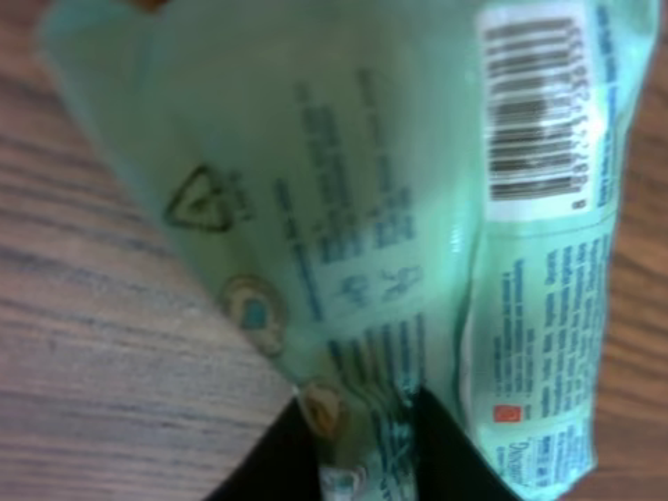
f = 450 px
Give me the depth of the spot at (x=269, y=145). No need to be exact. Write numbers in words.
three inches

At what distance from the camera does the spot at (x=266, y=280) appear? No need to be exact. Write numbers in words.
three inches

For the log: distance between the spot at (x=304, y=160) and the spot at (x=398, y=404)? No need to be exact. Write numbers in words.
two inches

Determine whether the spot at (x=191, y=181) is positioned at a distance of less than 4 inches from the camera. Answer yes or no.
yes

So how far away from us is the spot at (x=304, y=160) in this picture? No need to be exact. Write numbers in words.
three inches

